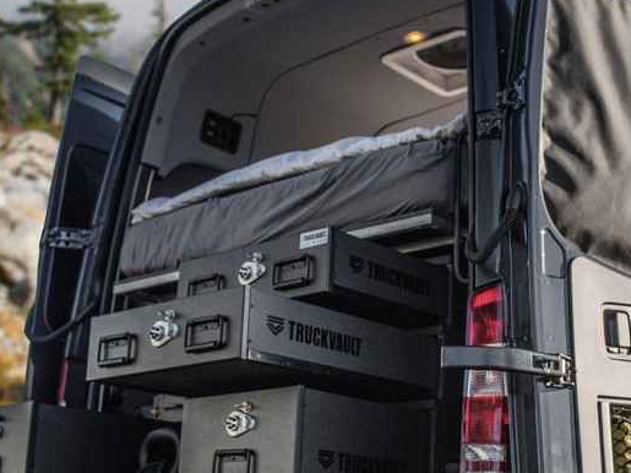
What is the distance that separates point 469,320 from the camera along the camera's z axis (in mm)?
2956

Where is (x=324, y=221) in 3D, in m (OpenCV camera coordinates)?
(0.03, -0.05, 3.63)

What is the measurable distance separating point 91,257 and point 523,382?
7.45 ft

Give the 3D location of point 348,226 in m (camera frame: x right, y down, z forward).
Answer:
(0.10, -0.03, 3.57)

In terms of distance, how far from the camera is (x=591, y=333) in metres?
2.82

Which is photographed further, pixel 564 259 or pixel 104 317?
pixel 104 317

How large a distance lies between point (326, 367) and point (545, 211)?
0.73 meters

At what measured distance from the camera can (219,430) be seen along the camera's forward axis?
325 centimetres

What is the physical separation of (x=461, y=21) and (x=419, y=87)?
71 cm

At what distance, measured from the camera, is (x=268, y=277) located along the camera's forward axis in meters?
3.45

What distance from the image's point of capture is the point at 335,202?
11.7 feet

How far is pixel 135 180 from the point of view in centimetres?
462

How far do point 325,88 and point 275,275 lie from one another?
2.02 m

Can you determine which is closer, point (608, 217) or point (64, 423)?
point (608, 217)

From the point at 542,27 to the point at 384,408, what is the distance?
111cm

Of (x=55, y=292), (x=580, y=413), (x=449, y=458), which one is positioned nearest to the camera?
(x=580, y=413)

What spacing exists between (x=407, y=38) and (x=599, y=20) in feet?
5.75

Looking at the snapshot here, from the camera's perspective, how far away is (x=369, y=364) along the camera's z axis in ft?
10.7

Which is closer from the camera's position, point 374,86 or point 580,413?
point 580,413

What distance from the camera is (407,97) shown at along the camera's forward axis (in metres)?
5.51

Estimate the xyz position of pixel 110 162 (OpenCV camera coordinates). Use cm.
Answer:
(-77, -28, 464)

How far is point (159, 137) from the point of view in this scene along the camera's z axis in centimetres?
472

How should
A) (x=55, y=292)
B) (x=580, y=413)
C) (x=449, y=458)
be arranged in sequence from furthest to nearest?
(x=55, y=292) → (x=449, y=458) → (x=580, y=413)
